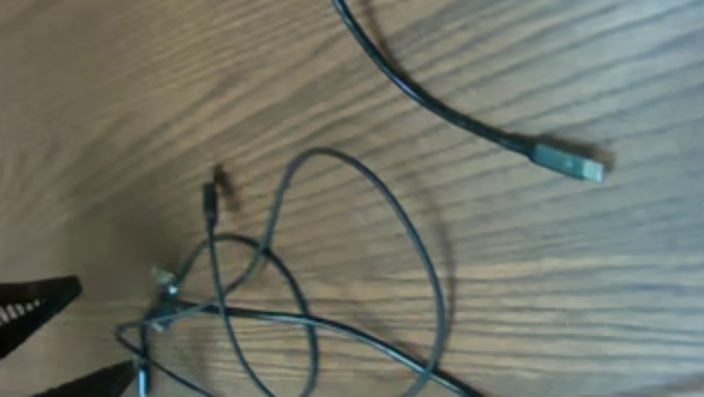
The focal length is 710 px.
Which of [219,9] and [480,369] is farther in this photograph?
[219,9]

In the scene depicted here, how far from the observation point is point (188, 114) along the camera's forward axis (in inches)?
16.05

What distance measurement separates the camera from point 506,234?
0.310 m

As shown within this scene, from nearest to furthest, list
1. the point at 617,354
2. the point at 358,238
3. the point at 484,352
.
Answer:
the point at 617,354, the point at 484,352, the point at 358,238

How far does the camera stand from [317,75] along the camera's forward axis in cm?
34.8

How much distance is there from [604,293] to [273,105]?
186 millimetres

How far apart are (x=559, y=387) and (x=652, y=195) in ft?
0.323

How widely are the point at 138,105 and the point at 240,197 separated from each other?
3.70 inches

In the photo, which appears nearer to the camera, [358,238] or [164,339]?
[358,238]

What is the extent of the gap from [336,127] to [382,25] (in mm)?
56

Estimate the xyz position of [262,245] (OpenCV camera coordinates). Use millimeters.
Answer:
(-50, 26, 399)

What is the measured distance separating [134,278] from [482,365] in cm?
25.6

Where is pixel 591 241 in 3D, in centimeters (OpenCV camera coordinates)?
(9.8, 1.7, 28.9)

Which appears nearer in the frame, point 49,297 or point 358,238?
point 358,238

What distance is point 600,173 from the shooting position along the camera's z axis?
272 millimetres

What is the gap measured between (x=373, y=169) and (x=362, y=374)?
4.50 inches

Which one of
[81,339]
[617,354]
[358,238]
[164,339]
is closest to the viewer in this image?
[617,354]

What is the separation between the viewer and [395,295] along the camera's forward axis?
0.353 meters

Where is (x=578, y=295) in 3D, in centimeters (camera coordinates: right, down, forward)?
(9.5, 4.1, 29.8)

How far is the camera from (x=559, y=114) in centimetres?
28.4

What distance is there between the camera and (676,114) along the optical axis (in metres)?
0.259

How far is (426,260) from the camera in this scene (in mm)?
338

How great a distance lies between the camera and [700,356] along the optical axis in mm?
275
